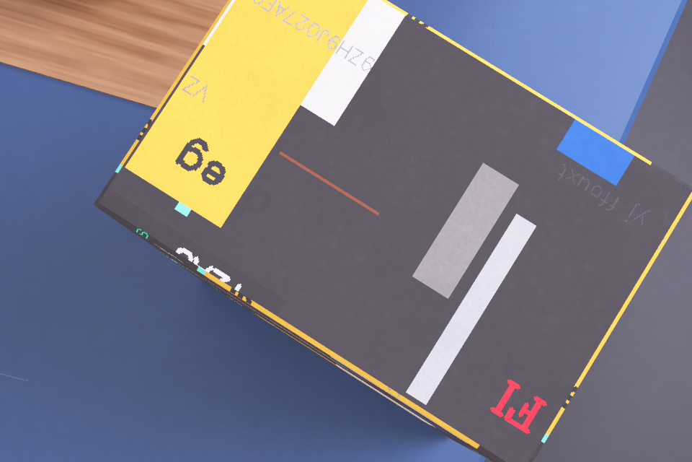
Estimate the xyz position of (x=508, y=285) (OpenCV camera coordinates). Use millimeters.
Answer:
(30, 10, 230)

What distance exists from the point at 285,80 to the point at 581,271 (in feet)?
0.212

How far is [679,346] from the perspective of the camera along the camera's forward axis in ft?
3.962

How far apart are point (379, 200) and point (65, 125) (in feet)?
0.655

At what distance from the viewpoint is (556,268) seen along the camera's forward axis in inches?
9.06

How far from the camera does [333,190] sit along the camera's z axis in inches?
9.13

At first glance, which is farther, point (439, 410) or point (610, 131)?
point (610, 131)

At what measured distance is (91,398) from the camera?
394 mm

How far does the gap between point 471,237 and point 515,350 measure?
0.072ft

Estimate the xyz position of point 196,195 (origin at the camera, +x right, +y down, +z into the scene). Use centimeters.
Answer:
(-2.7, -0.7, 23.2)

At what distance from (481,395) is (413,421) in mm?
168

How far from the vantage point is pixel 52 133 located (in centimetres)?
40.4

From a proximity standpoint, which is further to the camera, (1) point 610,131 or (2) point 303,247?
(1) point 610,131

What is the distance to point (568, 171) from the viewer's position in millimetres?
232

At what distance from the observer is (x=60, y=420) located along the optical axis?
0.393 m

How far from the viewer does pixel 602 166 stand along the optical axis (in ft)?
0.762

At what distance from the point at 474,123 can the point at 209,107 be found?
0.049 meters

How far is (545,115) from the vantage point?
0.233 meters

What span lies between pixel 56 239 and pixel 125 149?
3.6cm

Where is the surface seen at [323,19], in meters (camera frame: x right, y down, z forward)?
(-0.004, -0.039, 0.236)

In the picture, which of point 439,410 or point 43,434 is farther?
point 43,434
